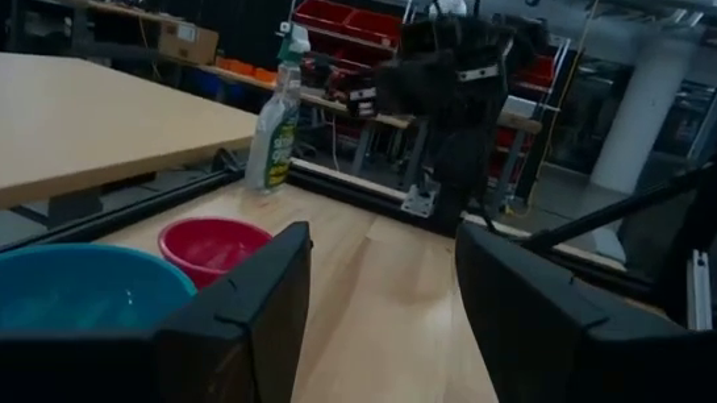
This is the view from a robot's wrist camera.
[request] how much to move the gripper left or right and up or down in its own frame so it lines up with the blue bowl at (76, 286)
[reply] left 22.1 centimetres, then down 13.8 centimetres
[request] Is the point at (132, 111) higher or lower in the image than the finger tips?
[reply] higher
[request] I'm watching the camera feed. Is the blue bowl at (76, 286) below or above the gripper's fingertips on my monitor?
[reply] below
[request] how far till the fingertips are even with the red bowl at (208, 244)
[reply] 29.5 centimetres
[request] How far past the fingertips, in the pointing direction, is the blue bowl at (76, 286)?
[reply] 17.5 centimetres
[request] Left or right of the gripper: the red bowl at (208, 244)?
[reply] left
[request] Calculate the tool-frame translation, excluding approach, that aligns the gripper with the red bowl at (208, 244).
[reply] left 16.3 centimetres, then down 17.0 centimetres
